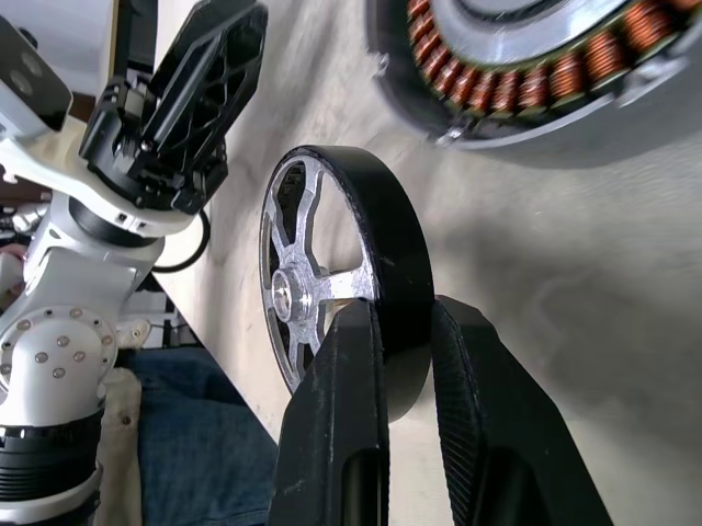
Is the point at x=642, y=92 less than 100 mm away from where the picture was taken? yes
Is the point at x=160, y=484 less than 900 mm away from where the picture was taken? yes
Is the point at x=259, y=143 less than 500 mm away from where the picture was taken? yes
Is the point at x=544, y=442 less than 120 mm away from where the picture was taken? yes
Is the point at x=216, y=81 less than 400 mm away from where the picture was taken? yes
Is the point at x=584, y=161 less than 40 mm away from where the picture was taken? no
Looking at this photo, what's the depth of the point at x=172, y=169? approximately 188 mm
